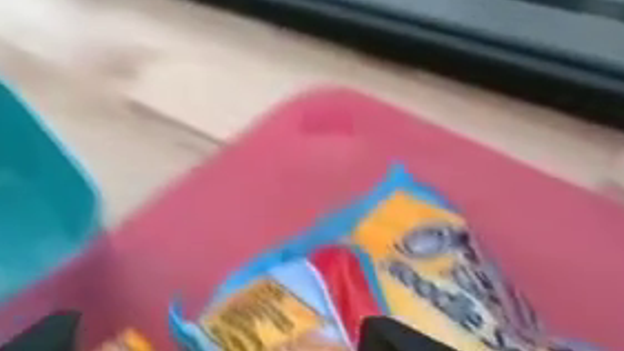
The camera sees the packets at (x=467, y=312) at a depth of 22 centimetres.
Point (x=56, y=321) and the packets at (x=467, y=312) are 15 centimetres apart.
The real-world distance between point (x=278, y=229) and point (x=178, y=316) is approximately 7 centimetres.
In this image, the depth of point (x=507, y=18) is roughly 206 centimetres.
Point (x=618, y=185) is at a depth of 33 centimetres.
The z-distance from the camera to point (x=56, y=321) is 10 centimetres.
Point (x=571, y=254) lies at roughly 24 centimetres from the camera.
Point (x=618, y=185) and point (x=507, y=18) sit about 182 centimetres from each other.
